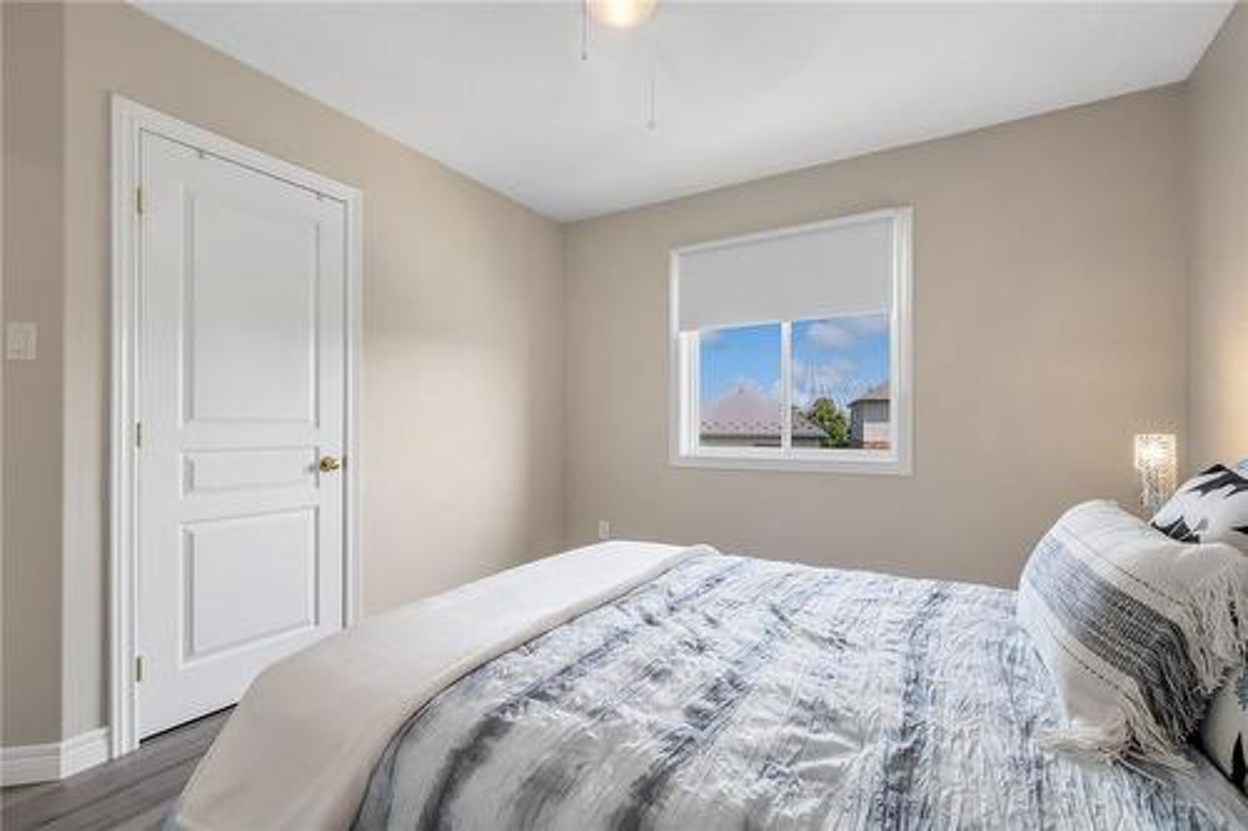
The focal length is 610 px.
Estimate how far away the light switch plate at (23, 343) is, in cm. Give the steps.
Endpoints: (21, 321), (21, 361)
Physical size ≈ 12.2 cm
Size in the image = 361 − 321 = 40 px
Distance = focal length × physical size / size in the image = 610 × 12.2 / 40 = 186.1 cm
